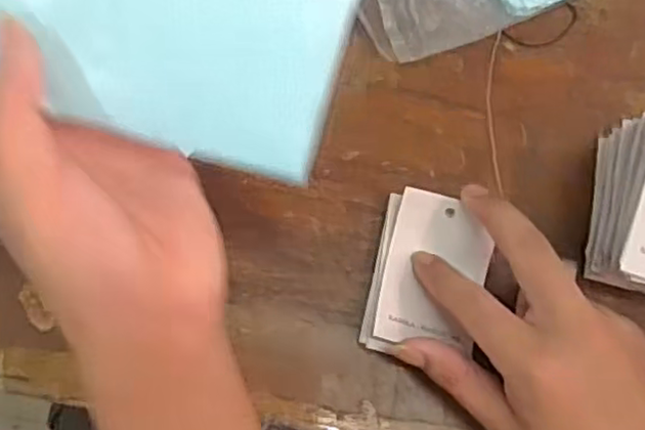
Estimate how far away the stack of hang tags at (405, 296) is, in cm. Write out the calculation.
Edges: (424, 190), (388, 353)
Actual size ~ 8.3 cm
Size in pixels = sqrt((424 - 388)**2 + (353 - 190)**2) = 167 px
Focal length ~ 660 px
Distance from the camera = focal length * actual size / size in pixels = 660 * 8.3 / 167 = 32.8 cm
